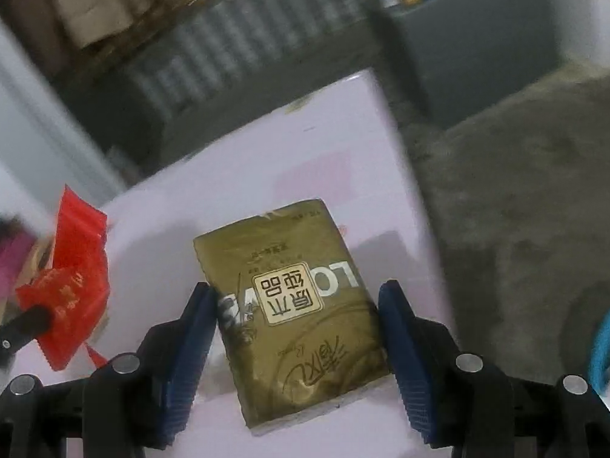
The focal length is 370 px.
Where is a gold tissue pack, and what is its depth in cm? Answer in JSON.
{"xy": [292, 306], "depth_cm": 10.7}
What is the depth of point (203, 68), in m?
2.40
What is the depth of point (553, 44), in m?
0.93
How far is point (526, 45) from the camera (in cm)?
92.4
